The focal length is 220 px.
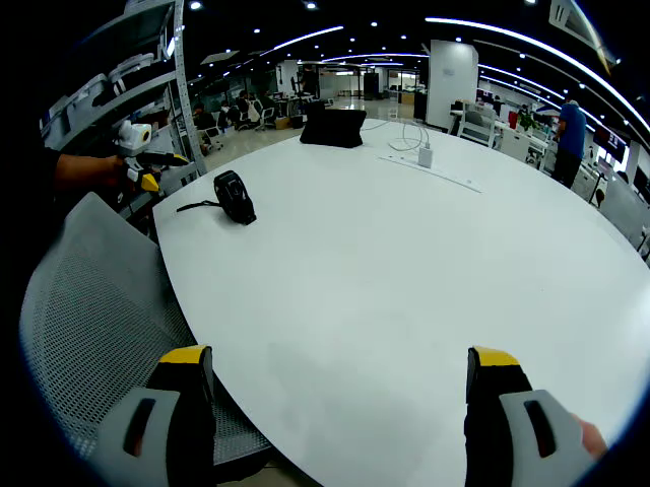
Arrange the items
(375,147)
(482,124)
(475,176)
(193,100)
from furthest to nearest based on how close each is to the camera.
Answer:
(193,100), (482,124), (375,147), (475,176)

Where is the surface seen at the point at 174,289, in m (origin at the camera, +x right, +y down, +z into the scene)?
(-0.242, 0.062, 0.263)

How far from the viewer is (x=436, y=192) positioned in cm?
41.5

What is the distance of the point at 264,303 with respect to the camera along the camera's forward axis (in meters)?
0.24

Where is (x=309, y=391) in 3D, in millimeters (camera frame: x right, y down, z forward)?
(-21, 132, 169)

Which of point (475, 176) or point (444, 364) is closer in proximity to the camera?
point (444, 364)

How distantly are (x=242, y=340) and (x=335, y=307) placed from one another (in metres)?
0.11

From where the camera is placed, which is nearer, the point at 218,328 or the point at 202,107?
the point at 218,328

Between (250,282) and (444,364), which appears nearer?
(444,364)

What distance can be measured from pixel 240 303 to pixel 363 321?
5.87 inches

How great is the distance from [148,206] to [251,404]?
1.11 m

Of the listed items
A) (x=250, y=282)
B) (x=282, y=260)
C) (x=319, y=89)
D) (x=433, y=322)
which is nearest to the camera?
(x=433, y=322)

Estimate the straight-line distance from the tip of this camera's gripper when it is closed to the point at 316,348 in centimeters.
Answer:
8.8

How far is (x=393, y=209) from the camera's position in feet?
1.22

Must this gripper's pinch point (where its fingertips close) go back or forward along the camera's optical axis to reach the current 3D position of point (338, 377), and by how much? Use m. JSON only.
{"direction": "forward", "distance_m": 0.053}

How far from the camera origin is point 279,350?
201 millimetres

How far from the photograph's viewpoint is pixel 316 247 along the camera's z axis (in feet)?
1.02

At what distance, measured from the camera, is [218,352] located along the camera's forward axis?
196 millimetres

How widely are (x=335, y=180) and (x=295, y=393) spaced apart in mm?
418

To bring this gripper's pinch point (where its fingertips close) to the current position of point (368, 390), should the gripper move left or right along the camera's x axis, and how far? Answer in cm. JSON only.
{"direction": "right", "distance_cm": 2.9}

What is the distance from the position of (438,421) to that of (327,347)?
13.7 cm

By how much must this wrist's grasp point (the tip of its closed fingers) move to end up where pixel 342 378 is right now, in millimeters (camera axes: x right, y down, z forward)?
(6, 60, 52)

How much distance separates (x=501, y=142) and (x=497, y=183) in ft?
9.50

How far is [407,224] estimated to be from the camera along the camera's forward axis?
1.108ft

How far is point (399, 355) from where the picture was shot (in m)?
0.19

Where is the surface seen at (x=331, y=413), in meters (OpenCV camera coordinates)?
(-0.001, 0.146, 0.152)

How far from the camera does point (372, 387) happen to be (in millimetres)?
169
